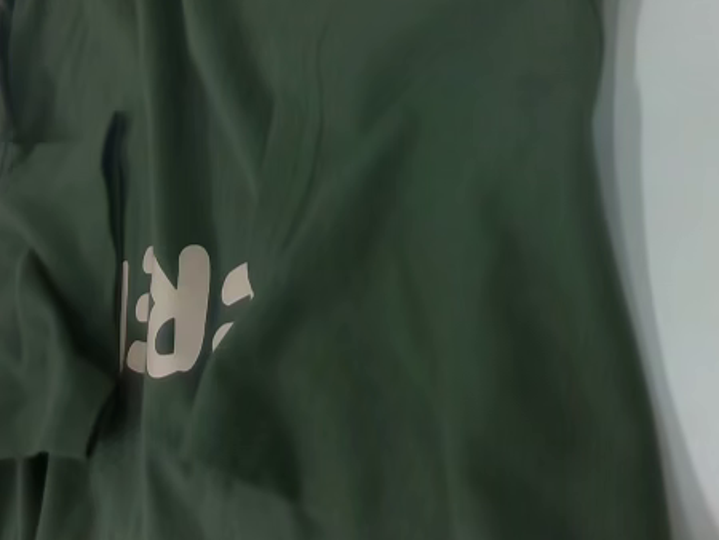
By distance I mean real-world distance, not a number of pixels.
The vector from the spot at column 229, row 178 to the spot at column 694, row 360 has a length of 20.6 centimetres.
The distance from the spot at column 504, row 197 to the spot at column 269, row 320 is 8.4 centimetres.
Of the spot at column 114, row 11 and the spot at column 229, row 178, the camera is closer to the spot at column 229, row 178.
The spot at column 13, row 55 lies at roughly 57.9 centimetres from the camera.
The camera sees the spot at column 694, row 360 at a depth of 21.0 centimetres.
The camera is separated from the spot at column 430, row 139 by 27.8 centimetres.
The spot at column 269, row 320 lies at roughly 29.2 centimetres from the camera.
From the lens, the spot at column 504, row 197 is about 25.2 centimetres away.
